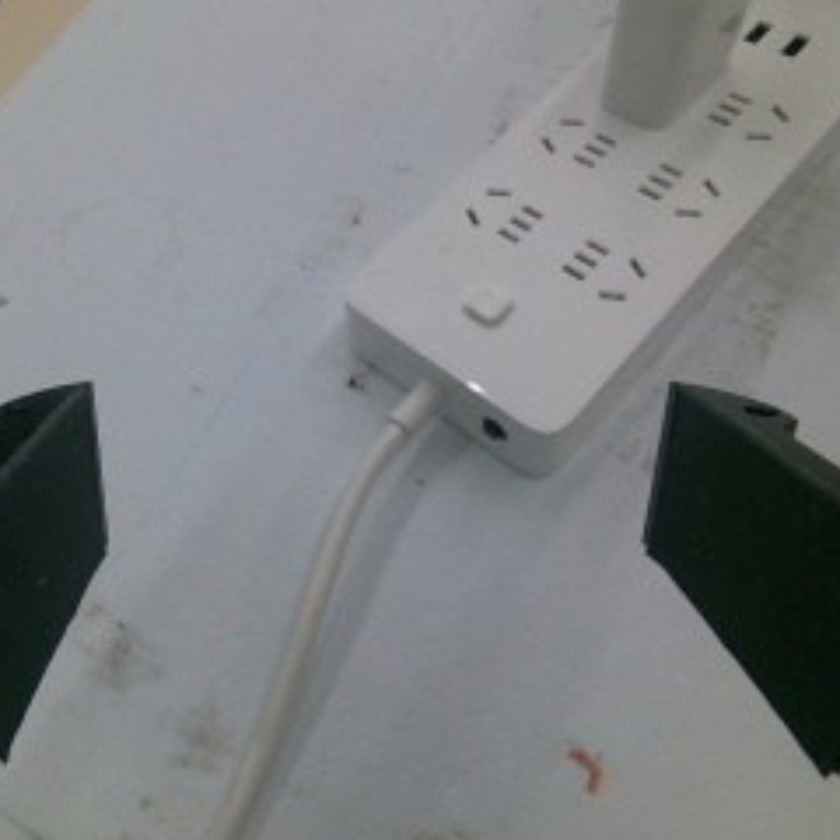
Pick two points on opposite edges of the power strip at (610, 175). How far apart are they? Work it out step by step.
Real size ≈ 9.0 cm
Edges: (532, 109), (725, 272)
Size in pixels = √((725 − 532)² + (272 − 109)²) = 253 px
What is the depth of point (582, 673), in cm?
21.0
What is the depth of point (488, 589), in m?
0.226
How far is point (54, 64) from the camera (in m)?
0.391
